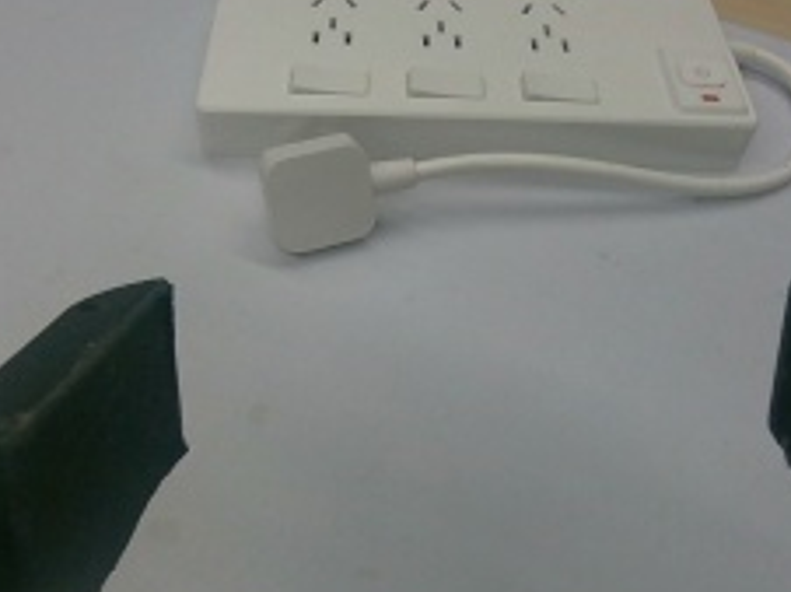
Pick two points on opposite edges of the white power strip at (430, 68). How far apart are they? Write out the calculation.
Real size ≈ 20.7 cm
Endpoints: (209, 61), (740, 80)
Size in pixels = √((740 − 209)² + (80 − 61)²) = 531 px
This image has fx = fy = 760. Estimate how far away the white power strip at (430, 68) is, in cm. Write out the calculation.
Distance from the camera = focal length × real size / size in pixels = 760 × 20.7 / 531 = 29.6 cm
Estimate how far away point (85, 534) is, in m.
0.074
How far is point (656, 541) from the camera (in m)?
0.218
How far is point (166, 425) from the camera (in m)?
0.092
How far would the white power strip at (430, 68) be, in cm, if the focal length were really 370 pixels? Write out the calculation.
Distance from the camera = focal length × real size / size in pixels = 370 × 20.7 / 531 = 14.4 cm
